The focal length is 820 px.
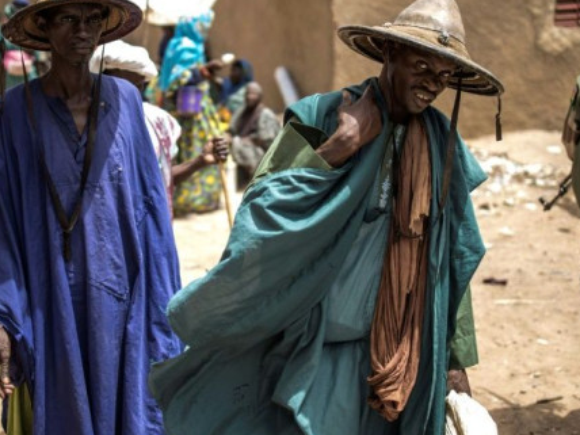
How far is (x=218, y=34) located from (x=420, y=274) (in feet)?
35.2

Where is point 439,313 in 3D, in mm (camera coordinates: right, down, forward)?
(419, 270, 2339)

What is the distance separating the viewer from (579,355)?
18.3 ft

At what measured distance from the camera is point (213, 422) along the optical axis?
92.5 inches

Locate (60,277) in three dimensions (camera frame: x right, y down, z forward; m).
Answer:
(-0.76, 0.20, 2.69)

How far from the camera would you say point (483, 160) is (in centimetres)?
985

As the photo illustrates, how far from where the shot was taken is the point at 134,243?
283cm

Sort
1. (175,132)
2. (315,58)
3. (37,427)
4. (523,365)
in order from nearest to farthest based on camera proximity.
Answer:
(37,427) < (175,132) < (523,365) < (315,58)

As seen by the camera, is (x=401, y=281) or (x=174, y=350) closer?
(x=401, y=281)

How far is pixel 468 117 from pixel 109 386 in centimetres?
846

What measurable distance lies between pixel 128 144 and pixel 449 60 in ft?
3.95

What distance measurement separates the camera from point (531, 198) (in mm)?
9017

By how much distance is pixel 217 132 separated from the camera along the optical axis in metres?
8.97

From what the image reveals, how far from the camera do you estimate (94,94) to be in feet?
9.34

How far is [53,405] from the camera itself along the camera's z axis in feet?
8.92

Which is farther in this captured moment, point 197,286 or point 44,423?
point 44,423

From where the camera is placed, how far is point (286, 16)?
11092mm

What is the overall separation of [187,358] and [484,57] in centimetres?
896

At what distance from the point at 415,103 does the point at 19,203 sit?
1.37m

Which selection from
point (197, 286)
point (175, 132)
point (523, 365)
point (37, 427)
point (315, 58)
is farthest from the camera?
point (315, 58)

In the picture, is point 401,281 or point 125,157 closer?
point 401,281

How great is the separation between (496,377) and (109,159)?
11.1 ft

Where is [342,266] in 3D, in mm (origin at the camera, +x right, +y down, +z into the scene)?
(146, 137, 2327)
